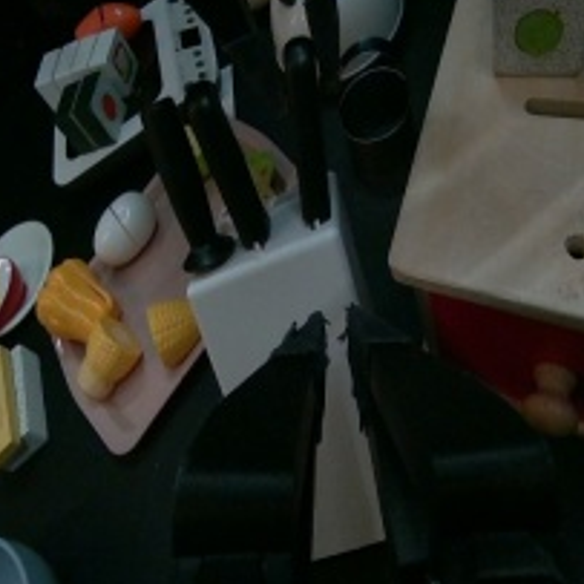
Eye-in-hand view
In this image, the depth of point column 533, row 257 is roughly 7.2 in.
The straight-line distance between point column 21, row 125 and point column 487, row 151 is 24.3 in.
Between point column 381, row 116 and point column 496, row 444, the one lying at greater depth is point column 381, row 116.
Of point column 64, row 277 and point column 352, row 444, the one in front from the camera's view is point column 352, row 444.
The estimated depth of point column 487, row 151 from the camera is 8.2 in.
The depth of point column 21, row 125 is 24.1 in.
